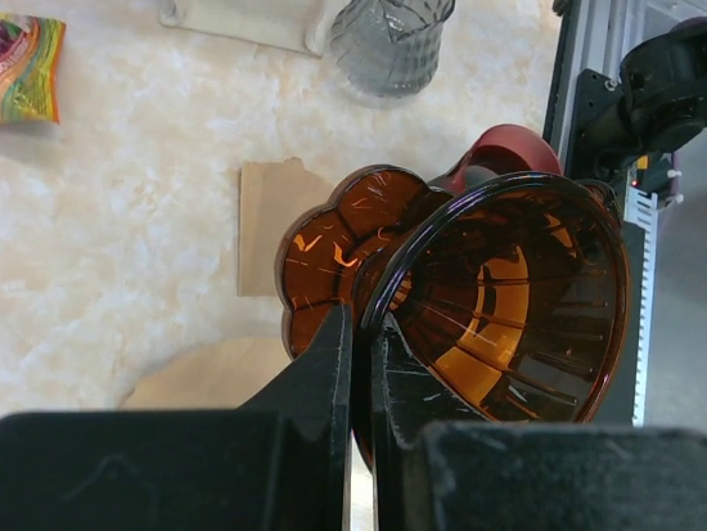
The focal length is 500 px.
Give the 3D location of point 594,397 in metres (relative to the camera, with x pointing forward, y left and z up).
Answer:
(0.170, -0.082, -0.045)

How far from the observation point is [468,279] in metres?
0.197

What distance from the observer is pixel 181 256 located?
0.397 meters

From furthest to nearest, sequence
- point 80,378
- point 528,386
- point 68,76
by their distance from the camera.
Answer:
point 68,76, point 80,378, point 528,386

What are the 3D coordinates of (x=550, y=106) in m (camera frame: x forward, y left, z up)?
(0.548, -0.218, 0.176)

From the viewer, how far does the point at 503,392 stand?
186mm

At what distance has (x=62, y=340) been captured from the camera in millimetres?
358

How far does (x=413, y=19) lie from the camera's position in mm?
420

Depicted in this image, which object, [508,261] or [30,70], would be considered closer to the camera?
[508,261]

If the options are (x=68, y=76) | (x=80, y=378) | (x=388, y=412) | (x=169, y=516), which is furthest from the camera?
(x=68, y=76)

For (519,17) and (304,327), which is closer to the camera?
(304,327)

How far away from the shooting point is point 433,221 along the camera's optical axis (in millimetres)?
127

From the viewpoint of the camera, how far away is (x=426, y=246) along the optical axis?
12.6cm

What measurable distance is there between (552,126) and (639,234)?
147 mm

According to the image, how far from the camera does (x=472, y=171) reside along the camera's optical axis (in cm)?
39.0

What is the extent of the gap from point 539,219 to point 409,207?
0.056 m

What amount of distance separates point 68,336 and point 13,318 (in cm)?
3.9

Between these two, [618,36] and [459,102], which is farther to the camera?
[618,36]

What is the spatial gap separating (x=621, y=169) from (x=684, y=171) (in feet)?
0.398

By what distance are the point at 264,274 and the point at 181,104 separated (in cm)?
16.7

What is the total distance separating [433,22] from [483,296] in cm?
30.7

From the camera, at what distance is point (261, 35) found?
465 mm

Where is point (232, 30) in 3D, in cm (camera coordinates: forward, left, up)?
(46.0, 11.2, 21.7)
